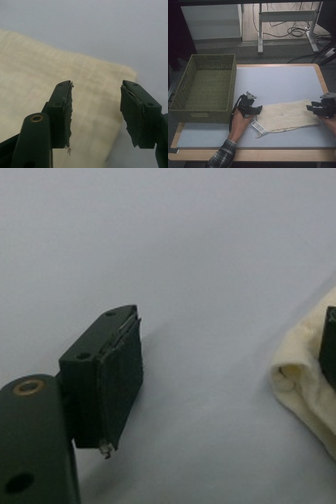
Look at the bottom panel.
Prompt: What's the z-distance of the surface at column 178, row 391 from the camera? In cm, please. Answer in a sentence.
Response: The surface at column 178, row 391 lies at roughly 10.4 cm from the camera.

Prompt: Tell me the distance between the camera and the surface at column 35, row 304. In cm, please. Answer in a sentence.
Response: From the viewpoint of this photo, the surface at column 35, row 304 is 12.5 cm away.

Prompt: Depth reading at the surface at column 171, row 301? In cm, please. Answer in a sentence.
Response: The depth at the surface at column 171, row 301 is 12.0 cm.

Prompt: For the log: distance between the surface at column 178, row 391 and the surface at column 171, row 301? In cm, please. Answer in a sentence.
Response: The distance of the surface at column 178, row 391 from the surface at column 171, row 301 is about 3.6 cm.

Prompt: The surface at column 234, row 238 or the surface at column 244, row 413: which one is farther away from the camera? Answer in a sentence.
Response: In this photo, of the surface at column 234, row 238 and the surface at column 244, row 413, the more distant one is the surface at column 234, row 238.

